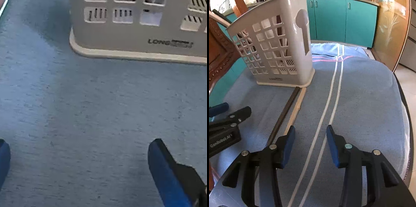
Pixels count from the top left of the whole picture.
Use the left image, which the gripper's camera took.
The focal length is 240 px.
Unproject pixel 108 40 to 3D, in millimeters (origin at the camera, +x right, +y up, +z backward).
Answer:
(4, 44, -169)

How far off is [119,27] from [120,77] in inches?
1.32

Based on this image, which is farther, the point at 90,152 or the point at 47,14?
the point at 47,14

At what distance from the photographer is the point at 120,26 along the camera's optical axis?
0.517 ft

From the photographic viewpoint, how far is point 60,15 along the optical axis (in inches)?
7.40

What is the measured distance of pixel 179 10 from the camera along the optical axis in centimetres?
14.3

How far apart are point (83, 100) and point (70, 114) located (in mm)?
13

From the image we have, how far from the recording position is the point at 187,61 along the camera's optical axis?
175 mm

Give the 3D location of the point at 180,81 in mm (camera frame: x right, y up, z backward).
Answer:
(55, 15, -167)

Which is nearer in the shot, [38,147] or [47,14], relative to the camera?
[38,147]

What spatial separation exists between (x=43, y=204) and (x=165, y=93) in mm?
103

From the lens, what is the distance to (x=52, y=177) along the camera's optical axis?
12.9cm

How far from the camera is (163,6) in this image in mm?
142

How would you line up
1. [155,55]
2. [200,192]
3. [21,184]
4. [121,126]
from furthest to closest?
1. [155,55]
2. [121,126]
3. [21,184]
4. [200,192]

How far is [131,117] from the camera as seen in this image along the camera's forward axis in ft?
0.50

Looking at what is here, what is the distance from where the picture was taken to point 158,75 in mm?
168

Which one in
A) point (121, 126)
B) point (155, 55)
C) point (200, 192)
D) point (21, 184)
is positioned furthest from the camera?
point (155, 55)

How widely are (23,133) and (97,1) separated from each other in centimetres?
9.2

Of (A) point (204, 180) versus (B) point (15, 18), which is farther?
(B) point (15, 18)

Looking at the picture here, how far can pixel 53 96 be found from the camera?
15.4cm

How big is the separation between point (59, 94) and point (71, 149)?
0.04 meters

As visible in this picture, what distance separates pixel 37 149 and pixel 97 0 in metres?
0.10

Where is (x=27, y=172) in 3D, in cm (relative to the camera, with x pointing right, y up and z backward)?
(-4.2, -3.9, -12.9)
